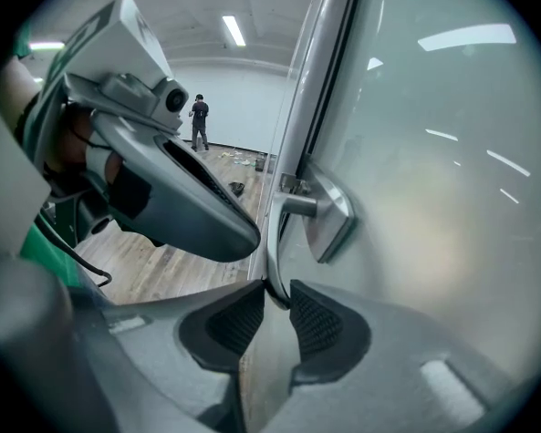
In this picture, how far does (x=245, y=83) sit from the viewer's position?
8.768 ft

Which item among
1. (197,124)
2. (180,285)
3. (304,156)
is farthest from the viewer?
(197,124)

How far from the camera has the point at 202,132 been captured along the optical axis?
10.393ft

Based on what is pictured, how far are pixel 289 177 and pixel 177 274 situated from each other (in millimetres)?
1235

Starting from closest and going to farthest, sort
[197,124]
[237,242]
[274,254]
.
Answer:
[237,242] → [274,254] → [197,124]

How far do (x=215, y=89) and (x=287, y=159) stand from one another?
4336 mm

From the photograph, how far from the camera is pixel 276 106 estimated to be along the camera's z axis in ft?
10.043

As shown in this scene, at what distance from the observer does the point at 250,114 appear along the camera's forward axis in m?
3.169

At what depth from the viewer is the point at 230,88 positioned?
8.980 feet

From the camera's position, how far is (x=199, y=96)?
2.746 metres

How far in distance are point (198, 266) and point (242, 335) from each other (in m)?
1.185

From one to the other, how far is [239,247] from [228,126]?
4.251m

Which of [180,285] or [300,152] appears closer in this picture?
[300,152]

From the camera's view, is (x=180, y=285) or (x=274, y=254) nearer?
(x=274, y=254)

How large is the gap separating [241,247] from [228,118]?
13.996 feet

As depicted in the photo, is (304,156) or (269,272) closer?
(269,272)

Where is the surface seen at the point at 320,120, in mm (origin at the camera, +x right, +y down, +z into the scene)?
(79, -152, 183)

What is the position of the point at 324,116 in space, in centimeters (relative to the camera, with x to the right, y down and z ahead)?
(8.4, -15.8, 17.8)

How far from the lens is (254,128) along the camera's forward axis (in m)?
3.395

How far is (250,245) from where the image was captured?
8.3 centimetres

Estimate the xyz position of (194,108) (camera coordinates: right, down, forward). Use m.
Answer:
(-2.036, -2.832, 2.811)

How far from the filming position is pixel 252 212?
5.832 feet

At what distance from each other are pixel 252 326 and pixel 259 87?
4335 mm
